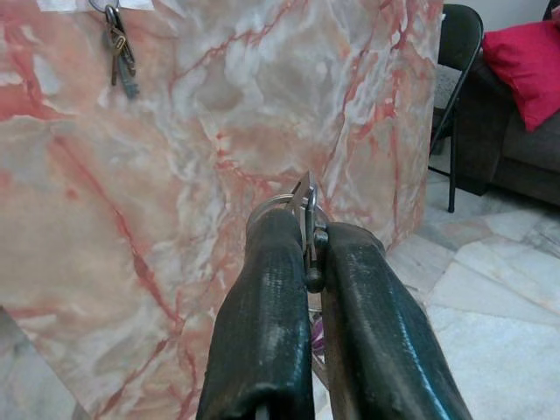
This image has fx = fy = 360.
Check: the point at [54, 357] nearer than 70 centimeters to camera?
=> Yes.
